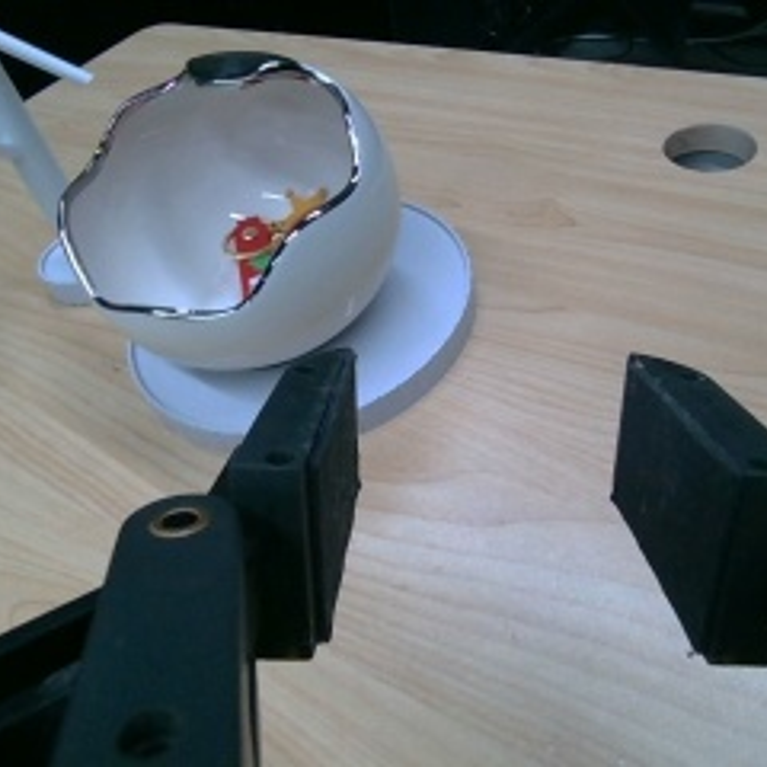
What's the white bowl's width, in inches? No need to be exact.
about 5 in
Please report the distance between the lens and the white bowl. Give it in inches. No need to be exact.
about 14 in
